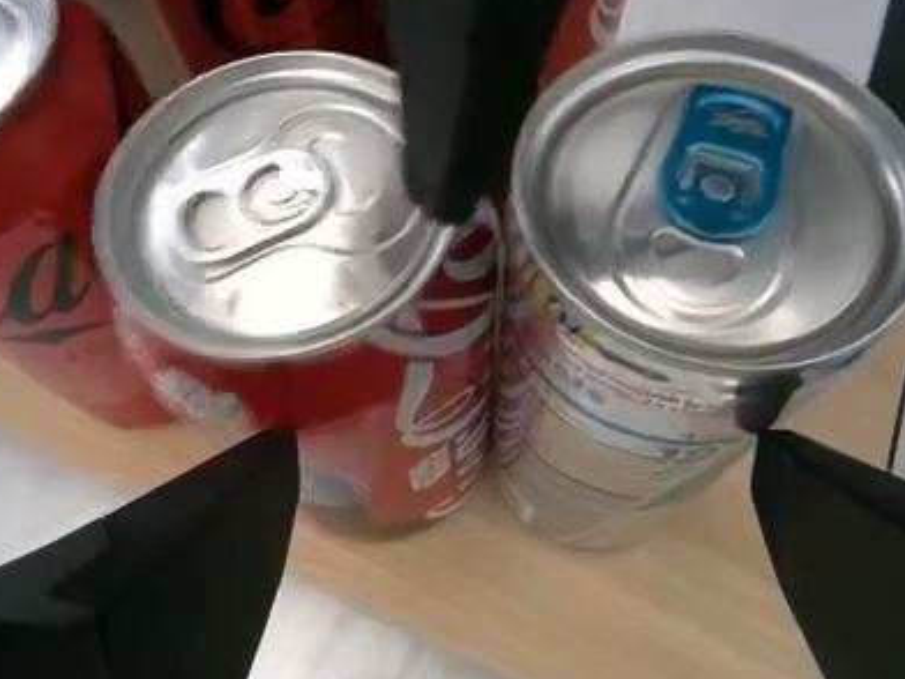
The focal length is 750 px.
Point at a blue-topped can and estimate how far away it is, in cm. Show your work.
Location: (728, 153)
Endpoints: (667, 150), (782, 179)
Size in pixels = sqrt((782 - 667)^2 + (179 - 150)^2) = 119 px
Actual size: about 1.4 cm
Depth = focal length * actual size / size in pixels = 750 * 1.4 / 119 = 8.8 cm
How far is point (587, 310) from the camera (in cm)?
9.1
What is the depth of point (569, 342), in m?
0.099
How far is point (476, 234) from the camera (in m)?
0.107
